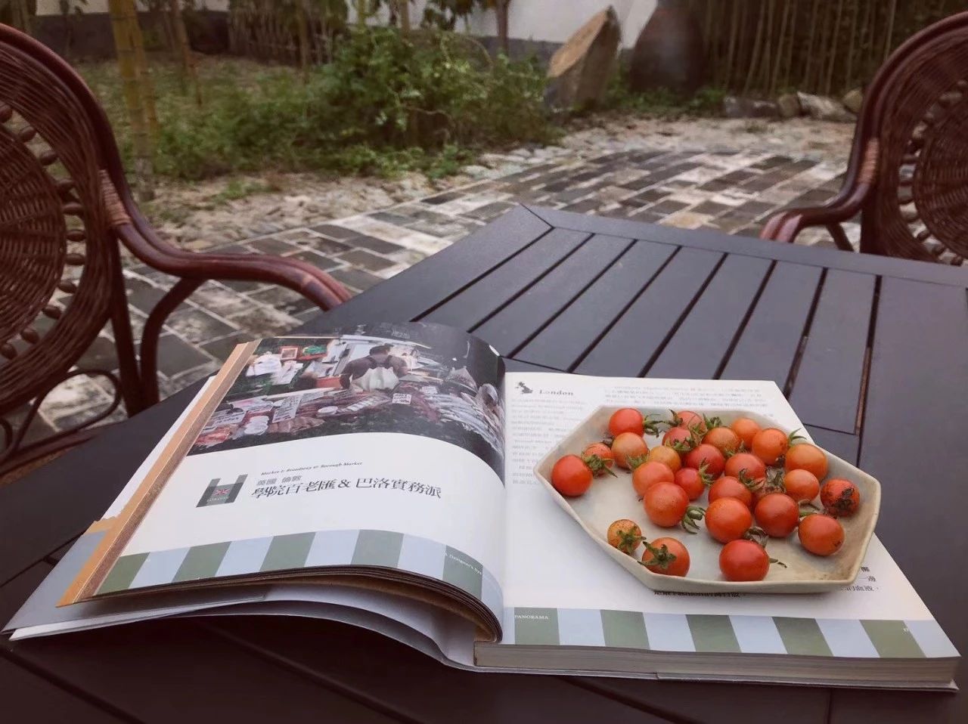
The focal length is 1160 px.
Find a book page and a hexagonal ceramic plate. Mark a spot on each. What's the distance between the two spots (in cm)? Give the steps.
Book page: pixel (599, 582), depth ≈ 43.0 cm
Hexagonal ceramic plate: pixel (702, 544), depth ≈ 43.6 cm
Offset across the image ≈ 4.2 cm
Depth offset = 43.6 - 43.0 = 0.6 cm
Straight-line distance = √(offset across the image² + depth offset²) = √(4.2² + 0.6²) = 4.2 cm
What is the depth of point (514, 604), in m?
0.425
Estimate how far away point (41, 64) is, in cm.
61.2
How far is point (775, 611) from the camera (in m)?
0.422
